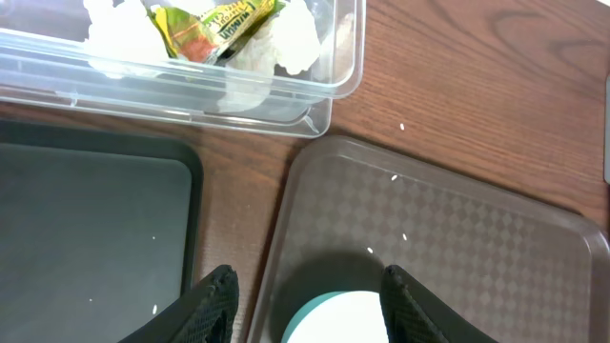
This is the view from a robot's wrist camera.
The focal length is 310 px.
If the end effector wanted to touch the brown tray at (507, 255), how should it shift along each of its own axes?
right by 8.6 in; down by 6.2 in; forward by 7.5 in
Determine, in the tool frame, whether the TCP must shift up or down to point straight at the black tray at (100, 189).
down
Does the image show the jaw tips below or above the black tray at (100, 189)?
below
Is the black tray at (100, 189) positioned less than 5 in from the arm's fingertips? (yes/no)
no
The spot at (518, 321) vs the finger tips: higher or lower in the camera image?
lower
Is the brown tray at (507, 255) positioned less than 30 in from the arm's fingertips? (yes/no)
yes
